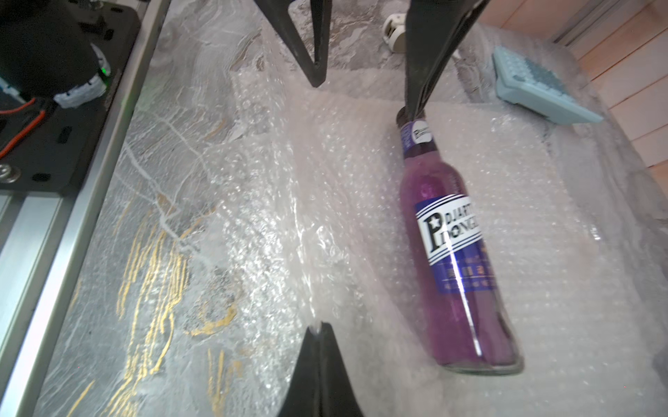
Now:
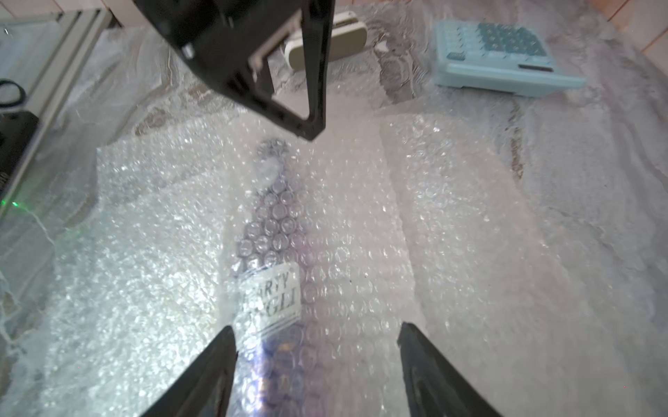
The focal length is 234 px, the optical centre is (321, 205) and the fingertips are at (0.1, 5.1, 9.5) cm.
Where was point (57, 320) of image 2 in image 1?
[227, 226]
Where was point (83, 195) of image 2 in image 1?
[218, 115]
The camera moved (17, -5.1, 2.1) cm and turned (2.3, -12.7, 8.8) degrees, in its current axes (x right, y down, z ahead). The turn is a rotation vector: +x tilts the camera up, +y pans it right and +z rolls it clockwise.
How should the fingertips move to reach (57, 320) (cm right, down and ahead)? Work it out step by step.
Same point in image 1: (227, 226)
Lens distortion: small
With the camera's turn undone = (227, 226) rotated by (-2.3, 12.7, -8.8) degrees = (287, 244)
Disparity in x = 287 − 57 = 230 px
Pixels from centre = 287 − 321 = -34 px
Depth = (focal length × move right − pixels from centre × move ahead) ÷ disparity = (234 × 17 − (-34) × 2.1) ÷ 230 = (3978 − (-71.4)) ÷ 230 = 4049.4 ÷ 230 = 17.6 cm
Right of the camera ≈ -19.9 cm
Down from the camera ≈ 8.2 cm
Offset = (right, down, depth) − fingertips = (-19.9, 8.2, 17.6) − (0.1, 5.1, 9.5) = (-20.0, 3.1, 8.1) cm
Would the fingertips close on that exact spot? no
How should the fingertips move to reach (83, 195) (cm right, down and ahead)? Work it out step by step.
Same point in image 1: (218, 115)
Lens distortion: small
With the camera's turn undone = (218, 115) rotated by (-2.3, 12.7, -8.8) degrees = (265, 143)
Disparity in x = 265 − 83 = 182 px
Pixels from centre = 265 − 321 = -56 px
Depth = (focal length × move right − pixels from centre × move ahead) ÷ disparity = (234 × 17 − (-56) × 2.1) ÷ 182 = (3978 − (-117.6)) ÷ 182 = 4095.6 ÷ 182 = 22.5 cm
Right of the camera = (x − centre x) × depth ÷ focal length = (83 − 321) × 22.5 ÷ 234 = -22.9 cm
Down from the camera = (y − centre y) × depth ÷ focal length = (195 − 205) × 22.5 ÷ 234 = -1.0 cm
Offset = (right, down, depth) − fingertips = (-22.9, -1.0, 22.5) − (0.1, 5.1, 9.5) = (-23.0, -6.1, 13.0) cm
Would the fingertips close on that exact spot? no
